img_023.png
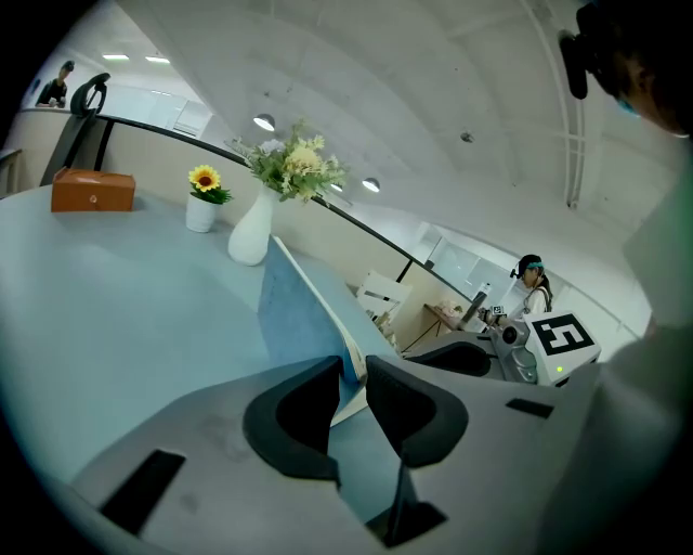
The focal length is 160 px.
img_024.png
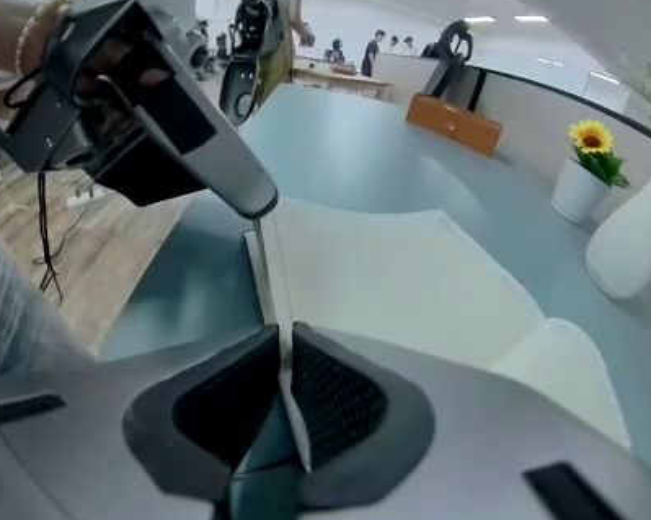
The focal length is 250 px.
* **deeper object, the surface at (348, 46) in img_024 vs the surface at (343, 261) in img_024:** The surface at (348, 46) in img_024.
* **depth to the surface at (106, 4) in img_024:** 0.04 m.
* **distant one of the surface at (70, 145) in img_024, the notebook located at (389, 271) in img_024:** The notebook located at (389, 271) in img_024.
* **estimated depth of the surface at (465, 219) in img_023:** 2.96 m.
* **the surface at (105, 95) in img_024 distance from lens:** 0.08 m.
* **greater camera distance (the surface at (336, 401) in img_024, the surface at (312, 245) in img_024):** The surface at (312, 245) in img_024.
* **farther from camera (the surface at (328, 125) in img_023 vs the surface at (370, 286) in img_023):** The surface at (328, 125) in img_023.
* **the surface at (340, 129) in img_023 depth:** 3.30 m.
